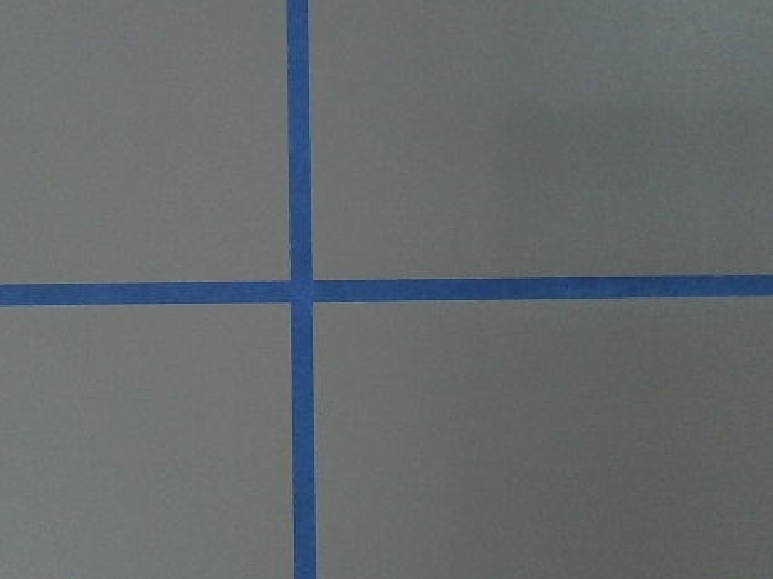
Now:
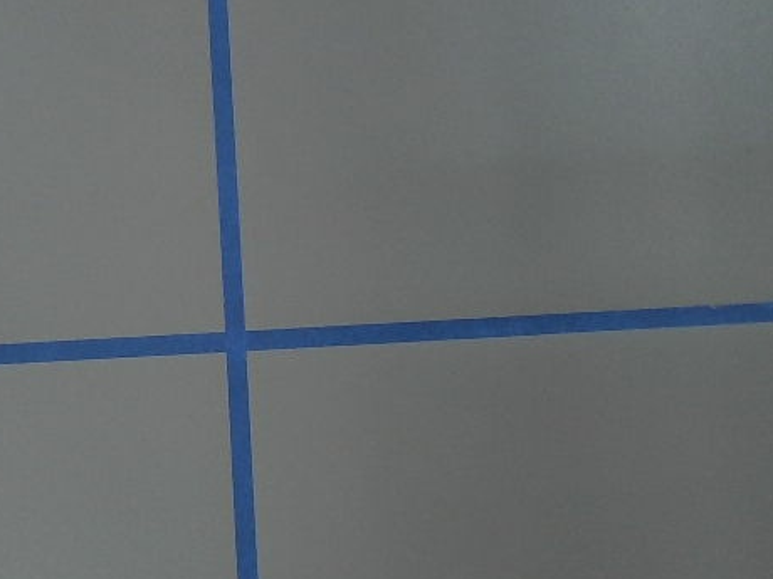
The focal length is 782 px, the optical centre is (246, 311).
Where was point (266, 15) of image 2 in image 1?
out of view
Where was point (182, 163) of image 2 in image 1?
[250, 95]
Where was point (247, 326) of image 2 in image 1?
[315, 275]
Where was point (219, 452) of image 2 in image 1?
[278, 409]
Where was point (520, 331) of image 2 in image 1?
[608, 293]
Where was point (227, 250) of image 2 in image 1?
[296, 192]
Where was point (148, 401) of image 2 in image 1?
[204, 352]
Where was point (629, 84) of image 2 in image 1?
[741, 29]
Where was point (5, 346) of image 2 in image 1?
[53, 286]
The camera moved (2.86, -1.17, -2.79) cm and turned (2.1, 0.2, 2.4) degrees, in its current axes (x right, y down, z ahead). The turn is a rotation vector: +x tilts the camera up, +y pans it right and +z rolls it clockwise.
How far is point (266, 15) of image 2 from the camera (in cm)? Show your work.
Match in image 1: out of view, so can't triangulate
Depth by eye ≈ 39.1 cm
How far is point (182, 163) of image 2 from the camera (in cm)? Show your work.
Match in image 1: (250, 95)
Lens distortion: small
With the camera's turn undone = (250, 95) rotated by (-2.1, -0.2, -2.4) degrees = (239, 126)
Shift in x = 239 - 182 = 57 px
Pixels from centre = 239 - 246 = -7 px
Depth = (focal length · move right - pixels from centre · move ahead) / shift = (782 · 2.86 - (-7) · (-2.79)) / 57 = (2236.52 - 19.53) / 57 = 2216.99 / 57 = 38.9 cm
